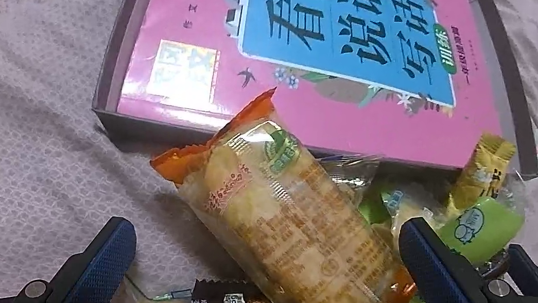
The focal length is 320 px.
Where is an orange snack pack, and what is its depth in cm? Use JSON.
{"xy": [255, 186], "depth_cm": 9.8}
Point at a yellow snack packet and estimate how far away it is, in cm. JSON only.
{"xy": [481, 177], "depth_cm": 14.2}
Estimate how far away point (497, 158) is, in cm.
14.7
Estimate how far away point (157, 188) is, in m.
0.13
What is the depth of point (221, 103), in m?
0.16
